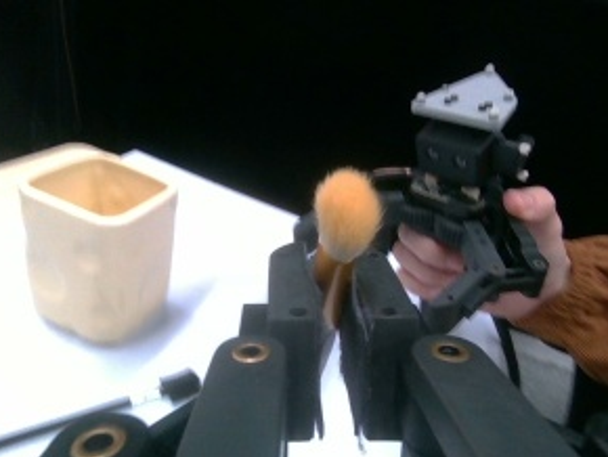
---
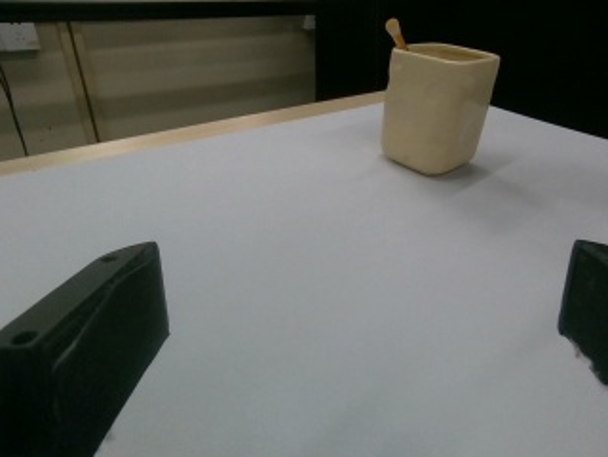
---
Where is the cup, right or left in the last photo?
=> Right.
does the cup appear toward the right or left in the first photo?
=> Left.
